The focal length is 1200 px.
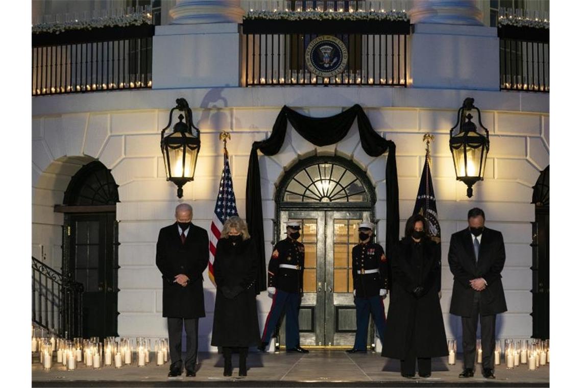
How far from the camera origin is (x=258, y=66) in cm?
1959

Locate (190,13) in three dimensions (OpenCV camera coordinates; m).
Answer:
(-1.63, -2.93, 19.45)

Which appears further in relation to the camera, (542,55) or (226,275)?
(542,55)

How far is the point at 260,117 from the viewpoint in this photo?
1903cm

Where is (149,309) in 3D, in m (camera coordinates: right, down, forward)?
(-2.25, 1.83, 19.12)

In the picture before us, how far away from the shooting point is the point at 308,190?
19.5 metres

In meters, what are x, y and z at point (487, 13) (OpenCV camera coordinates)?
(3.59, -3.29, 21.91)

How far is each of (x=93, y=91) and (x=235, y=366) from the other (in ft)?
19.4

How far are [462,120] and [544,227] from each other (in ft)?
9.31

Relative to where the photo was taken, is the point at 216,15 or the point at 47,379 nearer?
the point at 47,379

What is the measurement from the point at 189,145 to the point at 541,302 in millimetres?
6632

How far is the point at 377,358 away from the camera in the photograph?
17578 mm

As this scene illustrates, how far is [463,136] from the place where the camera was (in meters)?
18.4

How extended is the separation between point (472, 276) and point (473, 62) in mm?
5582

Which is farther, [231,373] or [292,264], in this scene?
[292,264]

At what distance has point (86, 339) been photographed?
2033cm

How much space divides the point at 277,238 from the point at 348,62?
10.3ft

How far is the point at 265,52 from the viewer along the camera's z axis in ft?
64.8

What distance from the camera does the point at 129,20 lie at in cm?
1995

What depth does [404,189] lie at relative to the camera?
1894 cm

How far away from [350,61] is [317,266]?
3.68 metres
